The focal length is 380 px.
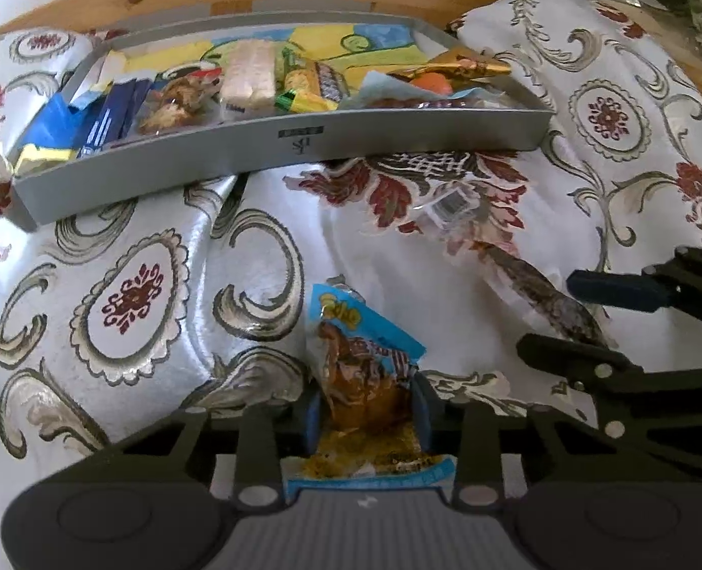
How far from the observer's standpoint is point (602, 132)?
0.241 metres

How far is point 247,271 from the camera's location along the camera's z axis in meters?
0.164

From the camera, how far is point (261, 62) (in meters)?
0.228

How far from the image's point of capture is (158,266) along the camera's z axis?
0.155 m

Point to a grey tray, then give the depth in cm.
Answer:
(295,146), 19.2 cm

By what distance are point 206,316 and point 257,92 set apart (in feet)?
0.448

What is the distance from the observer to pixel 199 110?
19.9cm

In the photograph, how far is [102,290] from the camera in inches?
6.03

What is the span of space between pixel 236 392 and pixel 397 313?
0.265 ft

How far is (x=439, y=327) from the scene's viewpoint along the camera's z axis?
177mm

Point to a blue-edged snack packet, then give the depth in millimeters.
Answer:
[363,379], 133 millimeters

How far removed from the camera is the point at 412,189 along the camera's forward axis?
198mm

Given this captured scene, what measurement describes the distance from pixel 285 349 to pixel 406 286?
0.065m

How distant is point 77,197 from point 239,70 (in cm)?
13.3

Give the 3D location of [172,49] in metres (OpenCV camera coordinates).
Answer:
(-0.187, -0.244, 0.300)

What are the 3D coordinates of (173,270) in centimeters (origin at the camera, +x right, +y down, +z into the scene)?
(-7.7, -0.7, 15.0)

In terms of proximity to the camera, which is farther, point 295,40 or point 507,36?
point 295,40

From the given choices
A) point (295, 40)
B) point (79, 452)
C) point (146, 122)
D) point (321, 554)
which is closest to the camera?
point (321, 554)

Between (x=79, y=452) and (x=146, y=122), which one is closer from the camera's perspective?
(x=79, y=452)
